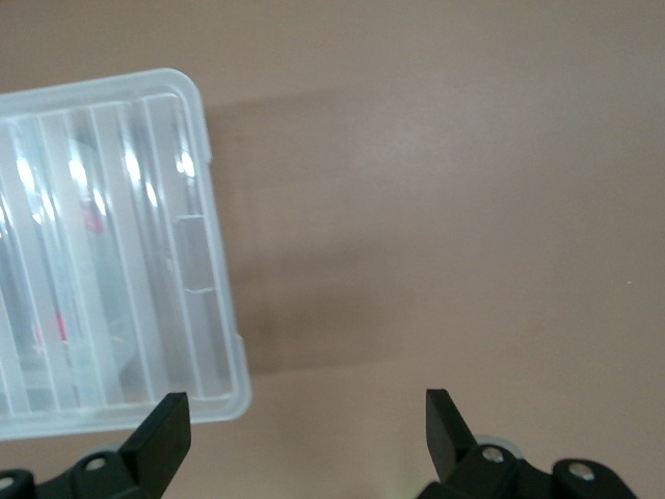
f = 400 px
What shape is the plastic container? It is rectangular with rounded corners.
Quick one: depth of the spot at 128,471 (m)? 0.103 m
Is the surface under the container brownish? Yes, the surface is a brownish tan.
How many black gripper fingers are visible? There are two black gripper fingers.
